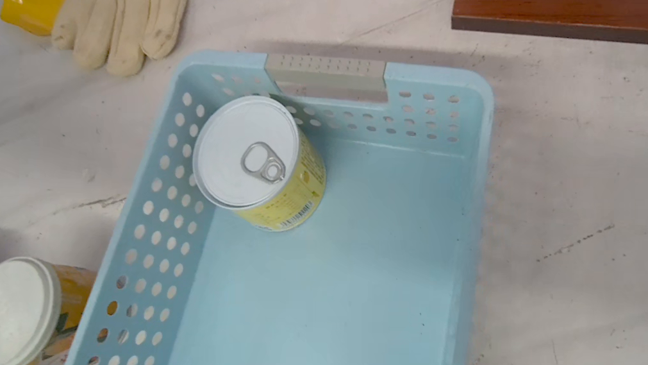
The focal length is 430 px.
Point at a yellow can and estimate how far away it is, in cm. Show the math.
Pixel: (259, 168)
Edge pixels: (202, 129), (323, 194)
Size in pixels = √((323 - 202)² + (194 - 129)²) = 137 px
True size ≈ 9.3 cm
Distance = focal length · true size / size in pixels = 430 · 9.3 / 137 = 29.2 cm
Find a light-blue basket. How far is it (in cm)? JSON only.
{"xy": [293, 342], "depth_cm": 29.9}
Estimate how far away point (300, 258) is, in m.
0.317
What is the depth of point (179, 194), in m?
0.302
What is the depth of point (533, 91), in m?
0.324
